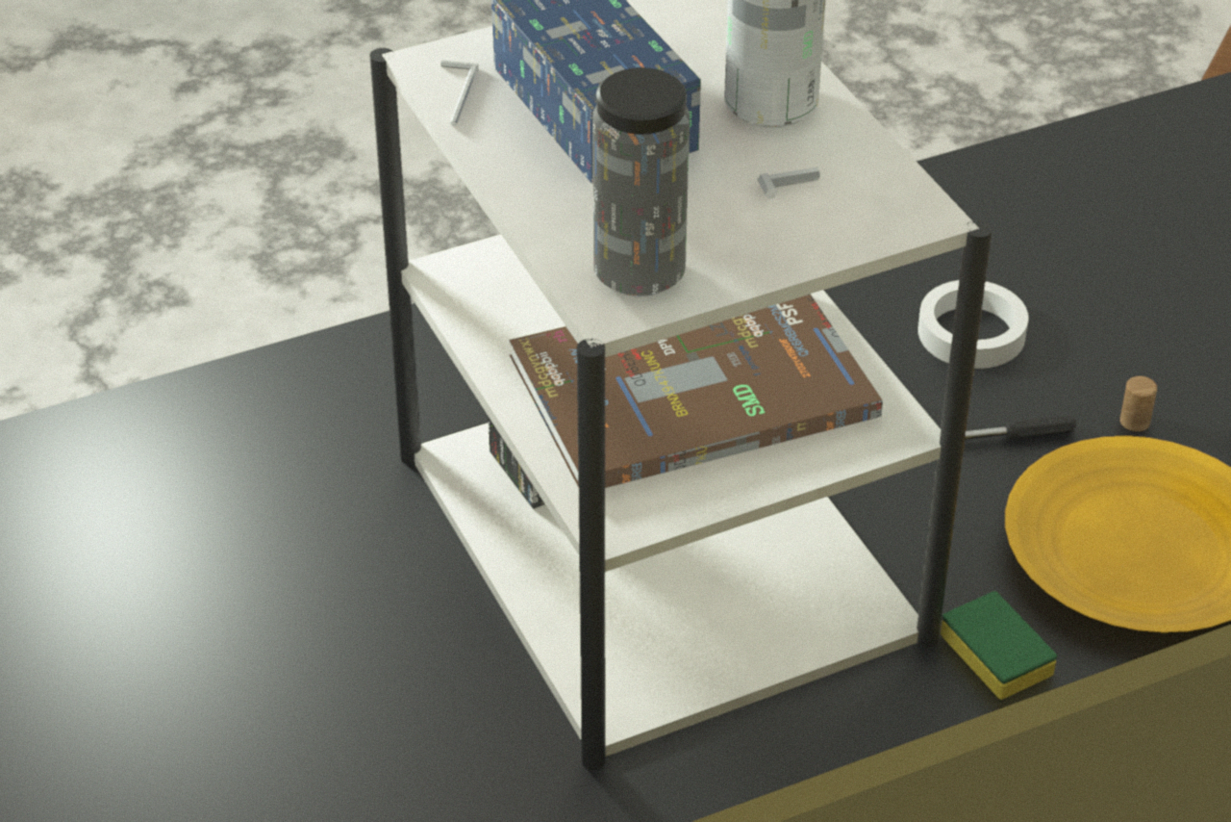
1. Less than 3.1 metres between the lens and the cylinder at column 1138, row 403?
Yep
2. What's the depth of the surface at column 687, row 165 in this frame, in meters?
1.67 metres
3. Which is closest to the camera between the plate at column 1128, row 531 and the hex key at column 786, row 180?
The hex key
